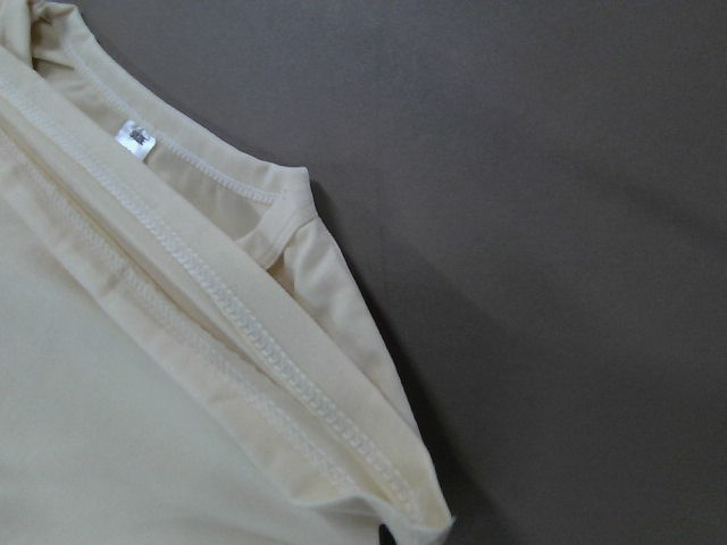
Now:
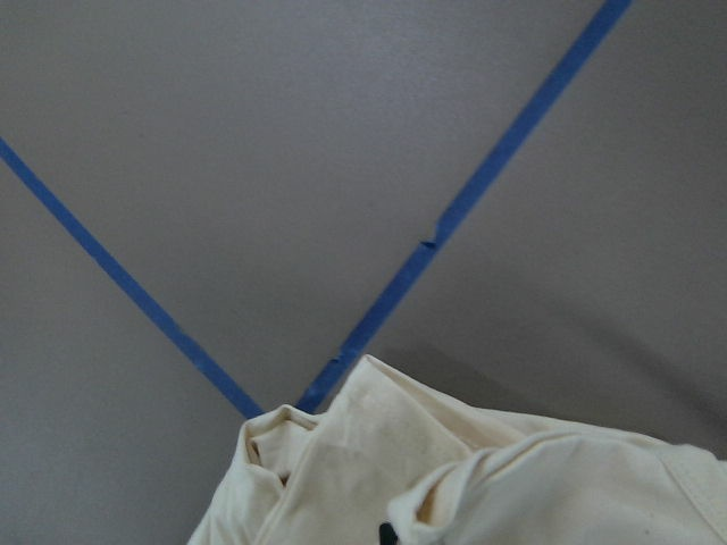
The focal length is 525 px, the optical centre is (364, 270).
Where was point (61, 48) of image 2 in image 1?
out of view
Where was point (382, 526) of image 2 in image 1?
out of view
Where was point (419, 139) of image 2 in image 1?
out of view
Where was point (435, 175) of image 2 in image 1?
out of view
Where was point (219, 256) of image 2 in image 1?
out of view
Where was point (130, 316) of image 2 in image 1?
out of view
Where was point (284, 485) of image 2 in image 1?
out of view
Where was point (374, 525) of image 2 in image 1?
out of view
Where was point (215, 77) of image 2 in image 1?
out of view
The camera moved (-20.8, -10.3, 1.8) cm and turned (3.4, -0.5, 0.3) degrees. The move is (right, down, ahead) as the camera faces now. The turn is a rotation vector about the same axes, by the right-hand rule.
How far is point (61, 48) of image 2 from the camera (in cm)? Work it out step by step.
Match in image 1: out of view, so can't triangulate
Estimated depth ≈ 35.3 cm
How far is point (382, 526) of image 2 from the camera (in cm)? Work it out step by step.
Match in image 1: out of view, so can't triangulate
Estimated depth ≈ 18.6 cm
